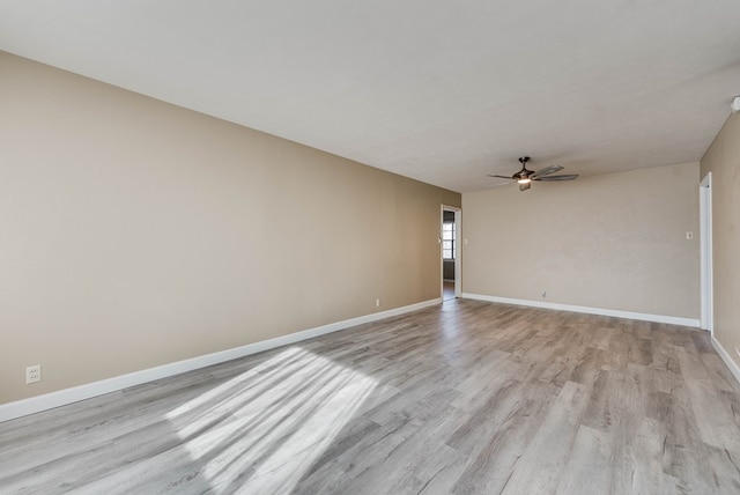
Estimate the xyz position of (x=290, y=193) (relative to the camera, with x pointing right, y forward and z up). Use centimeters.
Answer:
(-105, 407, 71)

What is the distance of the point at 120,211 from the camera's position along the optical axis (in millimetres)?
2783

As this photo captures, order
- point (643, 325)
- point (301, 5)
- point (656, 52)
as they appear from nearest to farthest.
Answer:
point (301, 5) < point (656, 52) < point (643, 325)

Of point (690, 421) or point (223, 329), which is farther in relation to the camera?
point (223, 329)

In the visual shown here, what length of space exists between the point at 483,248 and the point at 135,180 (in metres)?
6.61

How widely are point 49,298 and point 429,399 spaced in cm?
318

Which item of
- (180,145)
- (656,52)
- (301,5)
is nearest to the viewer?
(301,5)

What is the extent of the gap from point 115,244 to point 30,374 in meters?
1.13

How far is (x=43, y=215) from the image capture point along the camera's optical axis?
2.44 metres

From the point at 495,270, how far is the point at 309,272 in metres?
4.68

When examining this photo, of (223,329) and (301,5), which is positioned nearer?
(301,5)

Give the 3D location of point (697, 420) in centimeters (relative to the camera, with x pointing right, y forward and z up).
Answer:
(239, 225, -126)

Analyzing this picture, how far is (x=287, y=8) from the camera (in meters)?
1.84

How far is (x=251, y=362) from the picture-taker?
3383 millimetres

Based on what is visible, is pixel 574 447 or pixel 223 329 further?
pixel 223 329

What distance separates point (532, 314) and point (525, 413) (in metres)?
3.93

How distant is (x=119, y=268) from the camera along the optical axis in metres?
2.78

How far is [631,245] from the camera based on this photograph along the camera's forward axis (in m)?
5.39

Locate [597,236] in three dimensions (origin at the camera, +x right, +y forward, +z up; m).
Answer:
(4.22, 5.73, 0.20)

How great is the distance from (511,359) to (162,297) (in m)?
3.74

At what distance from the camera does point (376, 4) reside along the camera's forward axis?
179 centimetres

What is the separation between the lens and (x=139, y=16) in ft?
6.30

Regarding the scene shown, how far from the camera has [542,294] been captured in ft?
21.0
